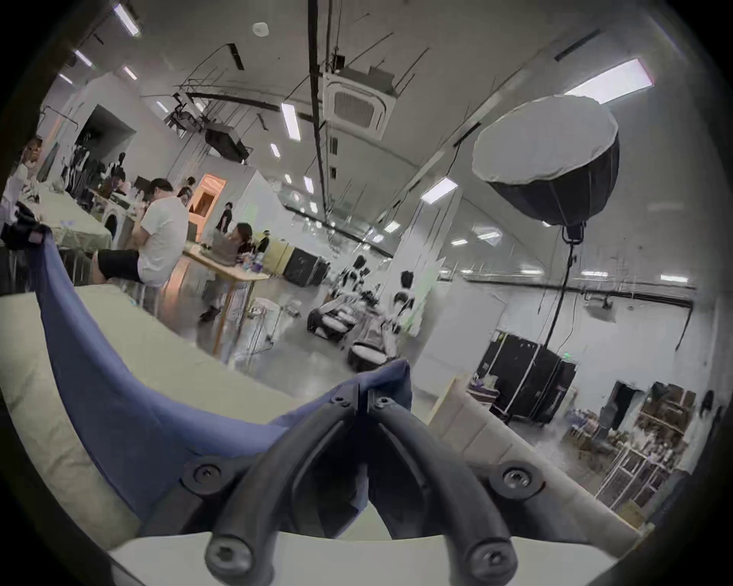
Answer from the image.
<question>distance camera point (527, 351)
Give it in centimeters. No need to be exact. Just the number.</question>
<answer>309</answer>
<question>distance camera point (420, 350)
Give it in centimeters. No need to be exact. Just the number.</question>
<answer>300</answer>
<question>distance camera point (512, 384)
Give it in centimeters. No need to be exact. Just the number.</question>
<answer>308</answer>
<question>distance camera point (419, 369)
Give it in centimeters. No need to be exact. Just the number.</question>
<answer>294</answer>
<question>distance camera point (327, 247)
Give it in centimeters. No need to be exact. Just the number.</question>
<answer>790</answer>
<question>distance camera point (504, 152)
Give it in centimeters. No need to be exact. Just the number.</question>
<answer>74</answer>
